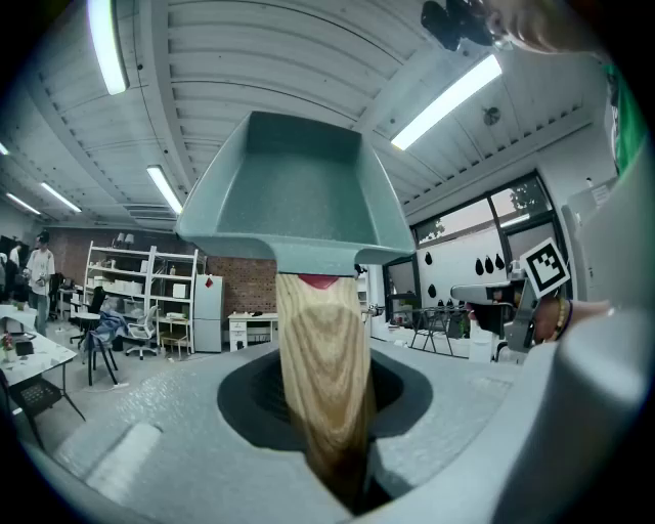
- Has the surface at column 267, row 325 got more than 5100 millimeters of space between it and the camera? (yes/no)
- No.
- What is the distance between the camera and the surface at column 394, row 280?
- Maybe 360.9 centimeters.
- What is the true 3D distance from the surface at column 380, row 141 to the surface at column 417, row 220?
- Just about 211.4 centimeters.
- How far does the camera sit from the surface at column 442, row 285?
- 254.9 centimeters from the camera.
